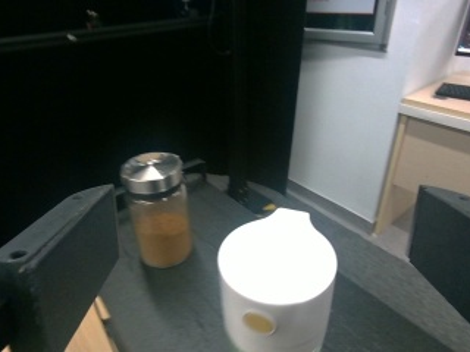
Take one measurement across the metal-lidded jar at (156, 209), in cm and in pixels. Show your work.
Real span ≈ 8.6 cm
Edge pixels: (131, 214), (186, 205)
Span in pixels = √((186 − 131)² + (214 − 205)²) = 56 px
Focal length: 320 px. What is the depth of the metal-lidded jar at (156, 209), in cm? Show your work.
Distance = focal length × real span / span in pixels = 320 × 8.6 / 56 = 49.1 cm
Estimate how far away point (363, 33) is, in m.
1.407
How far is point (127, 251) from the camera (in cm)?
59.5
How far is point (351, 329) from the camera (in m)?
0.470
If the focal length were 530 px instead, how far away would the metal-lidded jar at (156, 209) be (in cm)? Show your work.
Distance = focal length × real span / span in pixels = 530 × 8.6 / 56 = 81.4 cm
